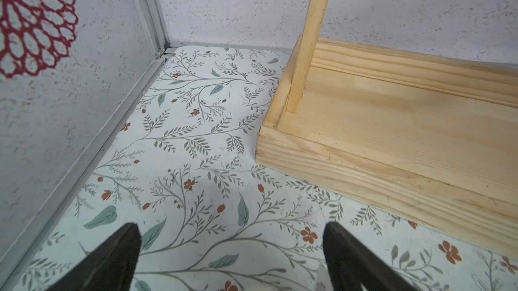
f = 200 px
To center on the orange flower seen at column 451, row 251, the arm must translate right.
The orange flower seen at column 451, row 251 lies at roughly 0.180 m from the camera.
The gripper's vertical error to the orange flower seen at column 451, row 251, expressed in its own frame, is 0.093 m down.
